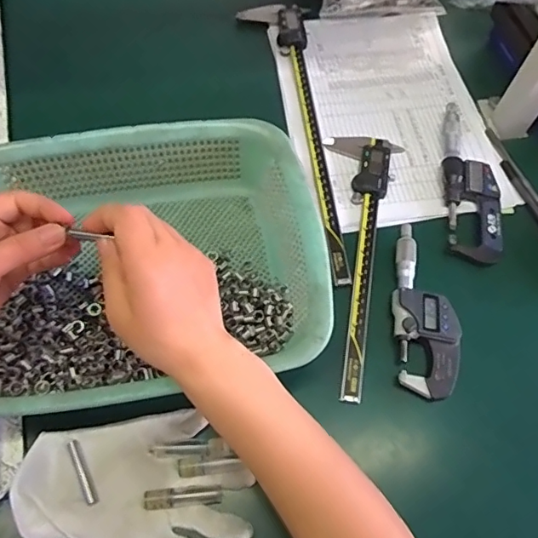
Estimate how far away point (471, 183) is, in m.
0.510
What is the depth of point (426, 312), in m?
0.447
